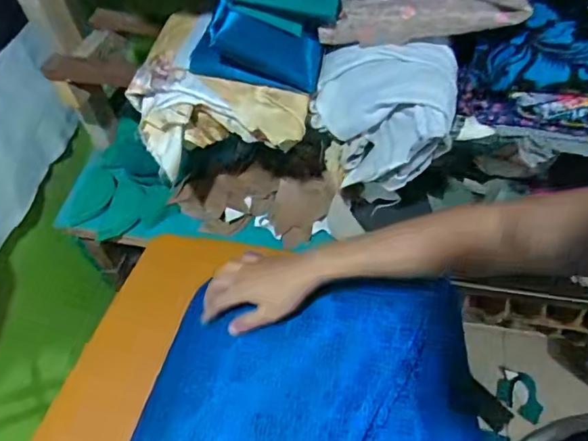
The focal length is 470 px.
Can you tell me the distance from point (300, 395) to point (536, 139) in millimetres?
447

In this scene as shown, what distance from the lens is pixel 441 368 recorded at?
0.534 m

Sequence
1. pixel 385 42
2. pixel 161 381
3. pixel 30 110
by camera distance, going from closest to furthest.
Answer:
pixel 161 381
pixel 385 42
pixel 30 110

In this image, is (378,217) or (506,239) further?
(378,217)

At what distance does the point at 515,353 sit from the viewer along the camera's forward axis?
129.8 cm

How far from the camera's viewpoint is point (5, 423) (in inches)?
37.70

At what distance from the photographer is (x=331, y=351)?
52.3 centimetres

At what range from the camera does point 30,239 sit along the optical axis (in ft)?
3.363

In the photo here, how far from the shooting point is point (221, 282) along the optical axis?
530 millimetres

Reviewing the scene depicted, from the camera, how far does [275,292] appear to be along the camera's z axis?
0.494 metres

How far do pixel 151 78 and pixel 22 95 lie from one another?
1.167 feet

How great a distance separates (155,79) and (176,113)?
0.051 meters

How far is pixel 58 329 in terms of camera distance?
105.7 cm

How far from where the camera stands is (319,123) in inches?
25.20

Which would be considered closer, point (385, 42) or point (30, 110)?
point (385, 42)

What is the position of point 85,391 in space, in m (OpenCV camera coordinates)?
(-0.316, 0.259, 0.728)

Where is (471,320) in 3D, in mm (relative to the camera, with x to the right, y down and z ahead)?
(462, 260, 1218)

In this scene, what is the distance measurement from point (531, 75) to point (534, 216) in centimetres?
25.9

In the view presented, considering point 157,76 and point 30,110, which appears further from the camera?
point 30,110

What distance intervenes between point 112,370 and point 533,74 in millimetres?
724

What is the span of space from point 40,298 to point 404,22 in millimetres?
915

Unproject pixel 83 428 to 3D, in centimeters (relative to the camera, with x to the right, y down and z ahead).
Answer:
(-31.5, 31.2, 72.0)

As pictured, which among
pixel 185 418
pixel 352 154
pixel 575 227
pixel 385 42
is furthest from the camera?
pixel 352 154
